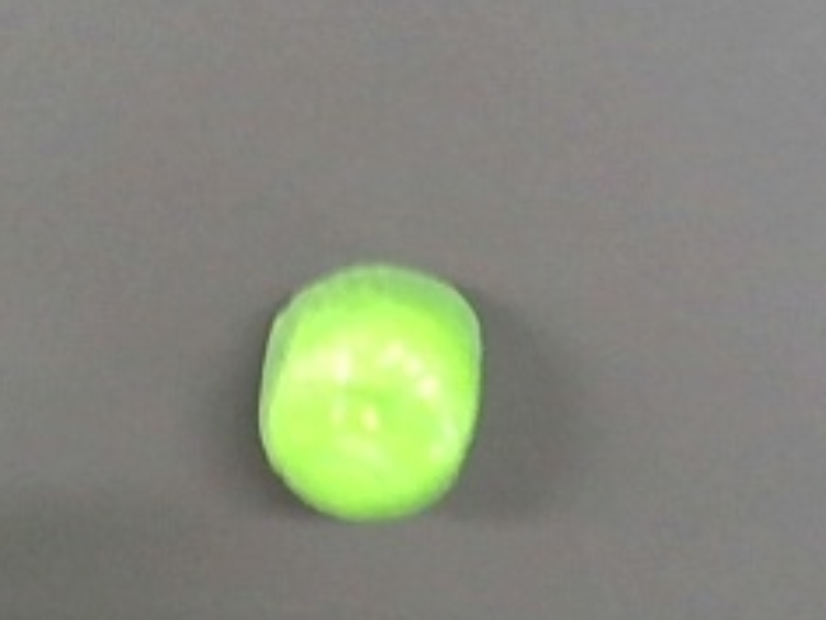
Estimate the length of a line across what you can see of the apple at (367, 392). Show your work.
Actual size ≈ 6.5 cm
Edge pixels: (260, 392), (481, 392)
Size in pixels = 481 - 260 = 221 px
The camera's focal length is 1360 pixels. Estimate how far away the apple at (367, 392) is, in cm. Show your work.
Distance from the camera = focal length · actual size / size in pixels = 1360 · 6.5 / 221 = 40.0 cm
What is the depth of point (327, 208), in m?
0.435
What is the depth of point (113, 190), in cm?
43.6
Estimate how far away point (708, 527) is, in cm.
45.3
